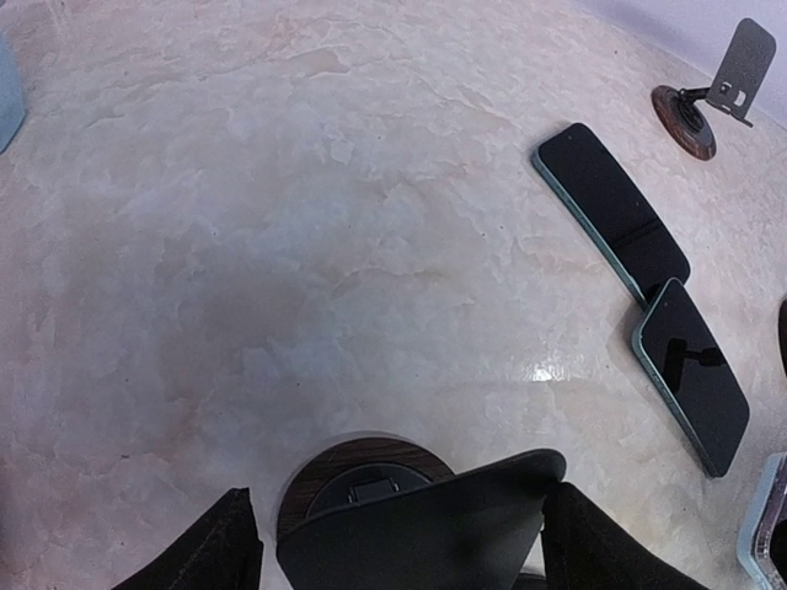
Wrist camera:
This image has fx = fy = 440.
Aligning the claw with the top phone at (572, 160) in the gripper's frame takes 4.9 inches right and 2.0 inches up.
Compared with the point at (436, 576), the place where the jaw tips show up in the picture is higher.
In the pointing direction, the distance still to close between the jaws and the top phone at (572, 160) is 8.9 inches.
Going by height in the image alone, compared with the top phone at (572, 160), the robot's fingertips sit lower.
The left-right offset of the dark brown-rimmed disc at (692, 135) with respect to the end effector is 11.7 inches right.
